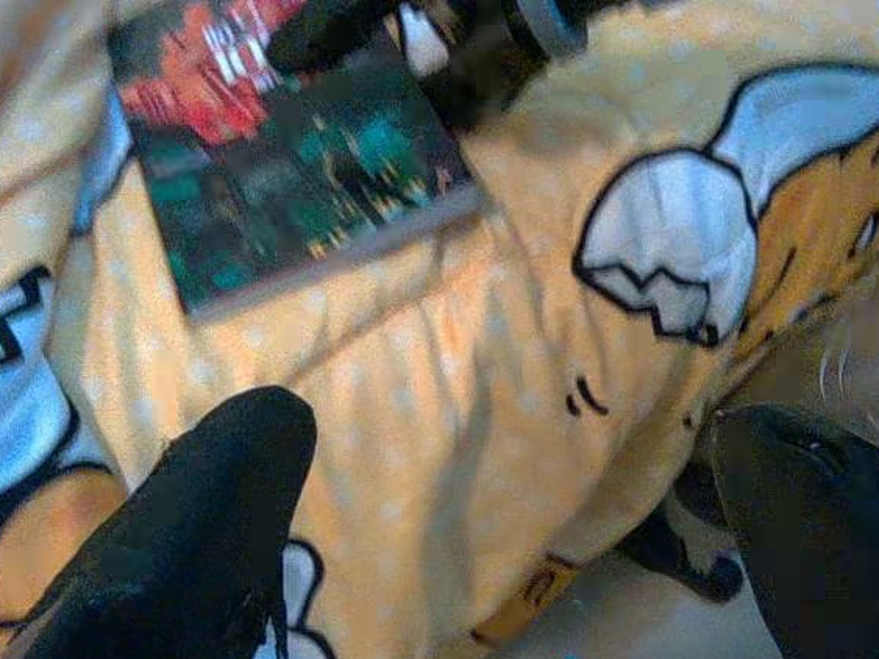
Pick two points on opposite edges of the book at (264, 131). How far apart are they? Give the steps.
True span ≈ 14.1 cm
Edges: (146, 174), (413, 79)
Apparent span = sqrt((413 - 146)^2 + (174 - 79)^2) = 283 px
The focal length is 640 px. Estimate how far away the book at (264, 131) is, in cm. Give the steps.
Distance from the camera = focal length * true span / apparent span = 640 * 14.1 / 283 = 31.9 cm
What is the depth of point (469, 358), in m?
0.301
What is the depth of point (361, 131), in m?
0.308
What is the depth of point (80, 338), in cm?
27.9
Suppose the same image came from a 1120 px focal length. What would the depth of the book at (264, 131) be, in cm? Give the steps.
Distance from the camera = focal length * true span / apparent span = 1120 * 14.1 / 283 = 55.8 cm
